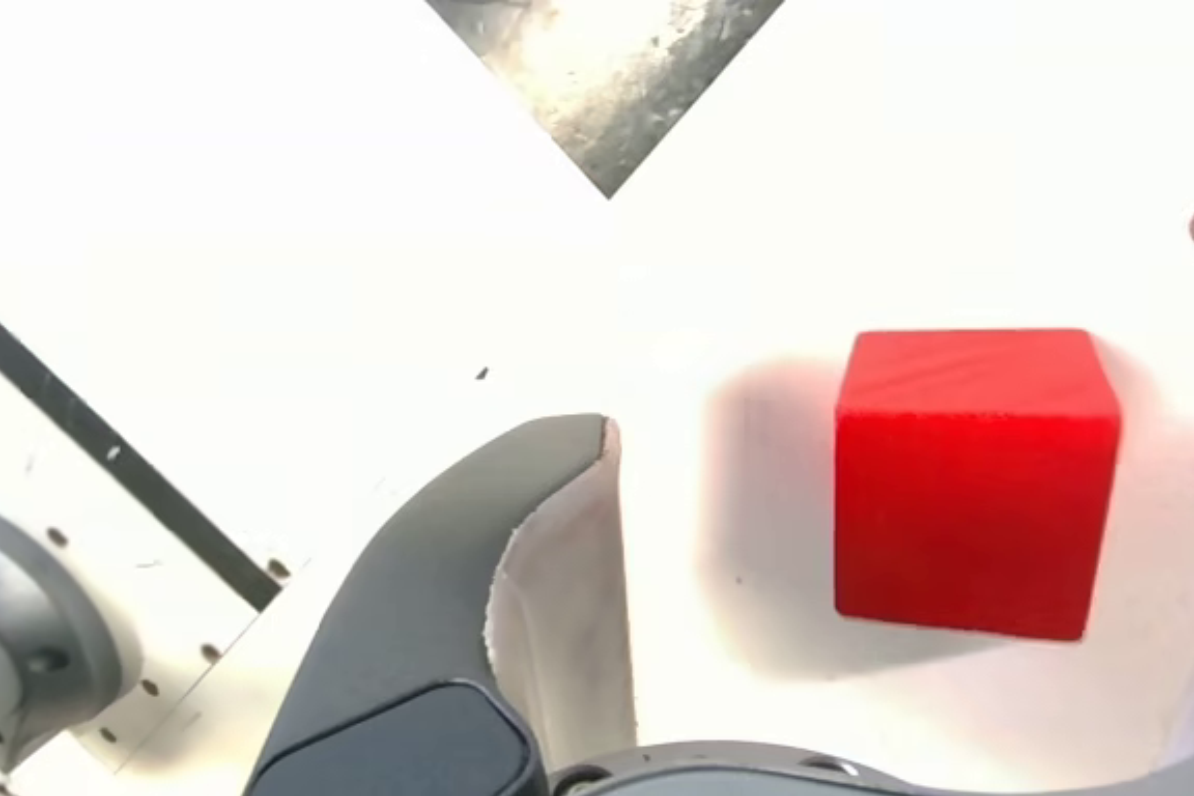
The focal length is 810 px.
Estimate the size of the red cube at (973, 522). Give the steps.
True span: about 5.2 cm
Edges: (968, 628), (983, 330)
Span in pixels = sqrt((983 - 968)^2 + (628 - 330)^2) = 298 px
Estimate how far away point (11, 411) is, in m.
0.27
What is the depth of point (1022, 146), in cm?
13.2
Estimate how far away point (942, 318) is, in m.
0.15
